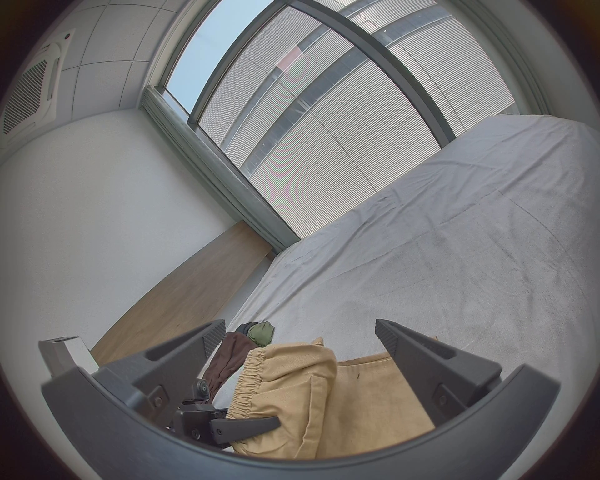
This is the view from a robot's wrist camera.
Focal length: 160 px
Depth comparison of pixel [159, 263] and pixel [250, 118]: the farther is pixel [250, 118].
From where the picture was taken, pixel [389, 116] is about 31.4 inches away.
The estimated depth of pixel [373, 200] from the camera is 34.3 inches.
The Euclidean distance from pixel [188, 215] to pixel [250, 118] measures 36.7 inches.
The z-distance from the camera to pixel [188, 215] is 45.2 inches.
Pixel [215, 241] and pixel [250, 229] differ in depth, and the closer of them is pixel [215, 241].
